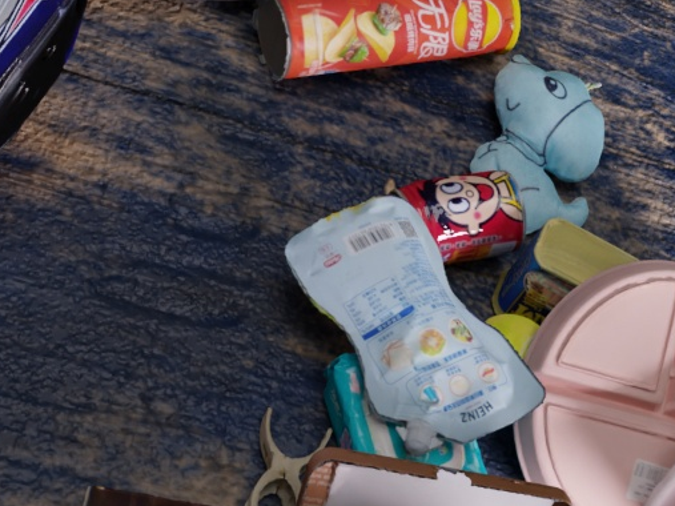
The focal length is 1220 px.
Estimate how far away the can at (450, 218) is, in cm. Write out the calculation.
Edges: (391, 193), (516, 194)
Actual span ≈ 9.6 cm
Span in the image = √((516 - 391)² + (194 - 193)²) = 125 px
Distance = focal length · actual span / span in the image = 1220 · 9.6 / 125 = 93.7 cm
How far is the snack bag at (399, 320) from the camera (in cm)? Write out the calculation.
Edges: (326, 217), (483, 436)
Actual span ≈ 18.7 cm
Span in the image = √((483 - 326)² + (436 - 217)²) = 269 px
Distance = focal length · actual span / span in the image = 1220 · 18.7 / 269 = 84.8 cm
